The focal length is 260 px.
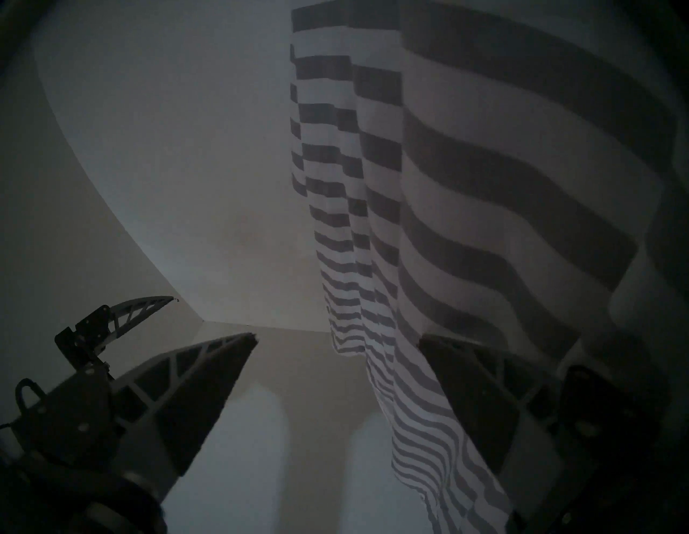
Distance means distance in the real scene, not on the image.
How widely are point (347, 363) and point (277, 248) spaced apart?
1.033 ft

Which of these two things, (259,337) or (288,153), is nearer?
(288,153)

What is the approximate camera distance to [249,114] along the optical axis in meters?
0.306

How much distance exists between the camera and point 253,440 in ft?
1.646

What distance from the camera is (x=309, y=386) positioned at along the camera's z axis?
0.571m

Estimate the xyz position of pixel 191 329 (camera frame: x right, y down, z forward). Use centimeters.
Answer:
(-42.2, 18.7, 70.8)

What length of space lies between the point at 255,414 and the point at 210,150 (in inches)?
20.69

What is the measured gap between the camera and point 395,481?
0.418 metres

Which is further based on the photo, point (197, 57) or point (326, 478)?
point (326, 478)

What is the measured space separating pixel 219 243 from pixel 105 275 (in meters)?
0.256

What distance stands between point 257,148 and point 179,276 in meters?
0.426

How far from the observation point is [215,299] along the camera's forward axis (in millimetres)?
649

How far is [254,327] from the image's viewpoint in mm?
707

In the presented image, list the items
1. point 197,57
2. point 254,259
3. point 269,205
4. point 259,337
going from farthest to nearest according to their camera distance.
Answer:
point 259,337 > point 254,259 > point 269,205 > point 197,57

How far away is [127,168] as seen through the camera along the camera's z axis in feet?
1.291

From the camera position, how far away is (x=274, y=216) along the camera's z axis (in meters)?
0.419

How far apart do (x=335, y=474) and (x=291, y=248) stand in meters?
0.428

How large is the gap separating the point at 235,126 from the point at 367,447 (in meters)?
0.581

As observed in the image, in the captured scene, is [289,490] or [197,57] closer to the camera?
[197,57]

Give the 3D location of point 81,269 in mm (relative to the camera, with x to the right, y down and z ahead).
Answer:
(-492, 12, 413)

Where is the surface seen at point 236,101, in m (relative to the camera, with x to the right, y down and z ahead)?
(-0.126, -0.196, 0.296)

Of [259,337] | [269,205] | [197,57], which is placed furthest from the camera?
[259,337]

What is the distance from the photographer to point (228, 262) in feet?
1.735
